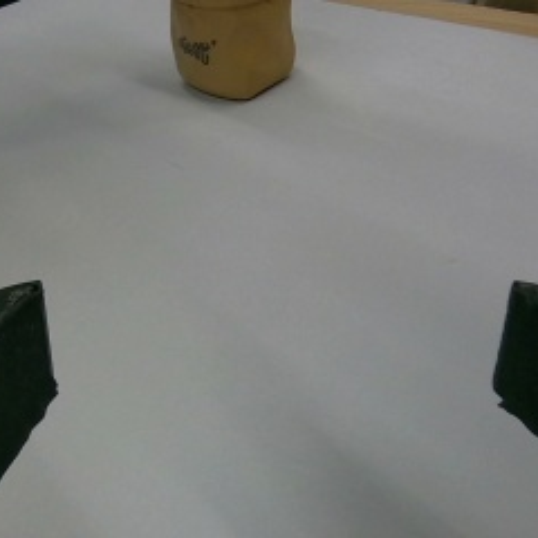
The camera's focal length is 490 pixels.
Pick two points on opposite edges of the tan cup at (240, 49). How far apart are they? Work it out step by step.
Actual size ≈ 8.0 cm
Edge pixels: (173, 49), (294, 49)
Size in the image = 294 - 173 = 121 px
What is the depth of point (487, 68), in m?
0.309
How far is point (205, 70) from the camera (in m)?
0.313
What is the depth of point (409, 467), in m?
0.143
